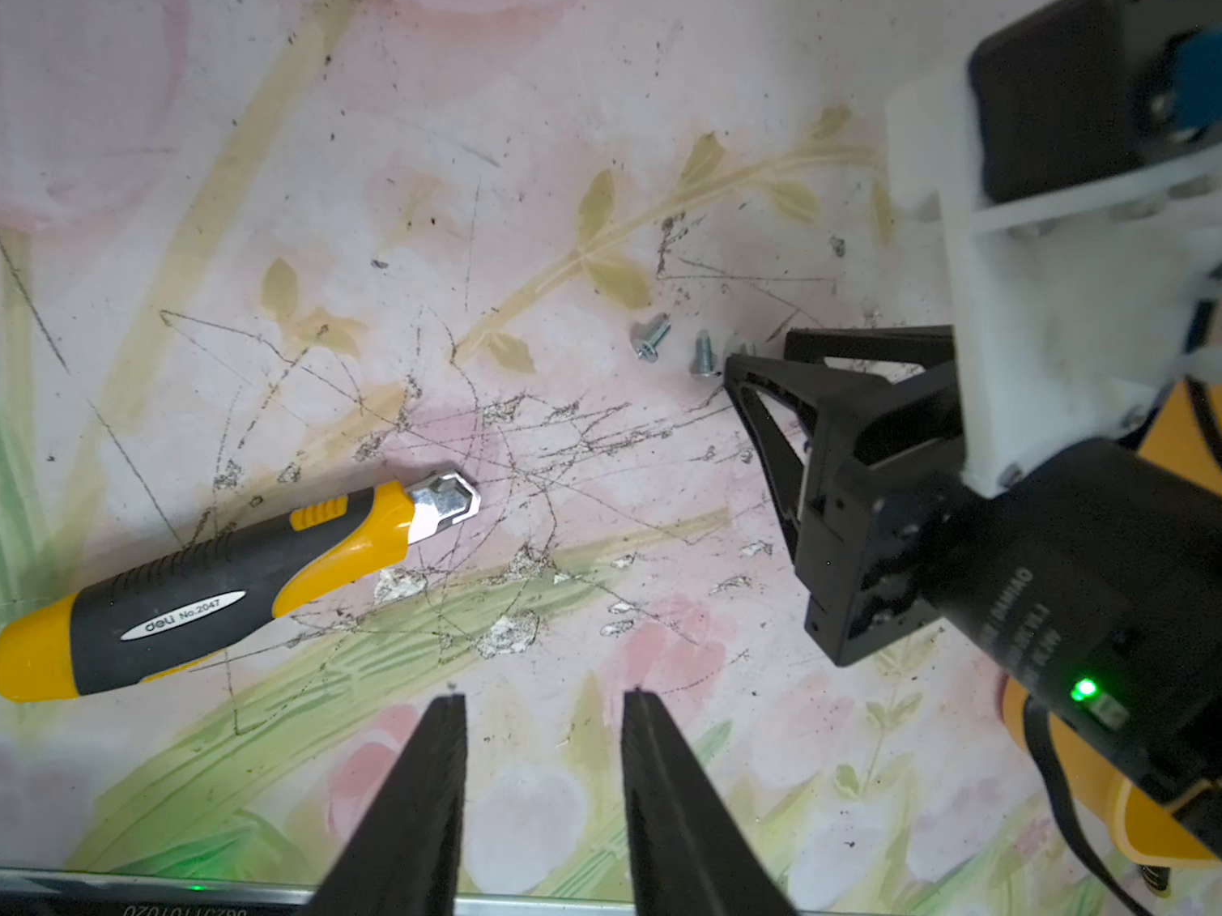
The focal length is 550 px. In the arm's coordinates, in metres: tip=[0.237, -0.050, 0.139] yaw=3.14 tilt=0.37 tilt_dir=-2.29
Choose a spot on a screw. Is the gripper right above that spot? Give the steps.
Screw: at (644, 343)
Where the gripper would land: (468, 497)
Offset right in the picture: about 0.070 m
Offset up in the picture: about 0.054 m
Picture right, in the arm's axes = (cos(yaw), sin(yaw)) = (cos(3.14), sin(3.14)) = (-1.000, 0.002)
Picture up, in the arm's axes = (-sin(yaw), cos(yaw)) = (-0.002, -1.000)
Move = offset right * picture right + offset up * picture up = 0.070 * (-1.000, 0.002) + 0.054 * (-0.002, -1.000) = (-0.070, -0.054) m
New position = tip + move = (0.237, -0.050) + (-0.070, -0.054) = (0.167, -0.104) m
Distance to move = sqrt((-0.070)^2 + (-0.054)^2) = 0.088 m
Lined up (within 0.02 m)? 0.088 >= 0.02, so no
